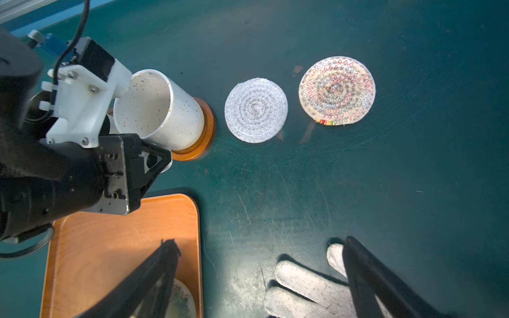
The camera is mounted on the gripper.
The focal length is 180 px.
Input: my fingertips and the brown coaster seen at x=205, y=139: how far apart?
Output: 9.1 in
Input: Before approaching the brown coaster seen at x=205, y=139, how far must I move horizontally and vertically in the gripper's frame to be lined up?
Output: 3.2 in left, then 1.5 in down
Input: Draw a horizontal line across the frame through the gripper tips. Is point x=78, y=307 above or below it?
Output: below
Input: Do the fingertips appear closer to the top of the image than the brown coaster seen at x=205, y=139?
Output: no
